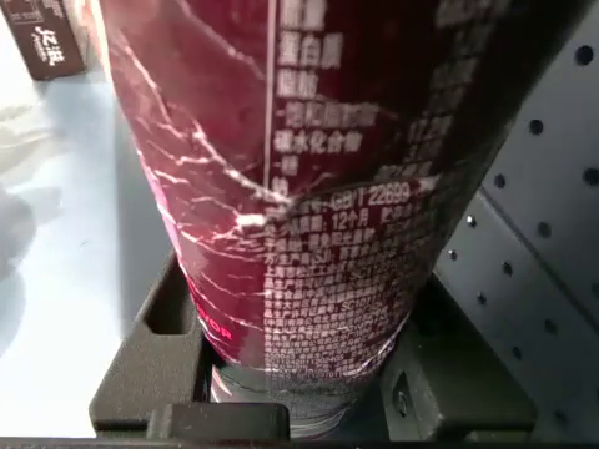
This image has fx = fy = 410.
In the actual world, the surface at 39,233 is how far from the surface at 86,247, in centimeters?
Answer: 3.2 cm
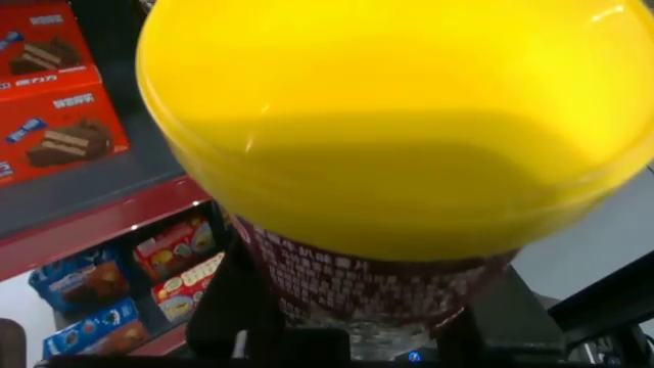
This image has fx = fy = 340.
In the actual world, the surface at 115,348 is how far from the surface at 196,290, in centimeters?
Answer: 12.3 cm
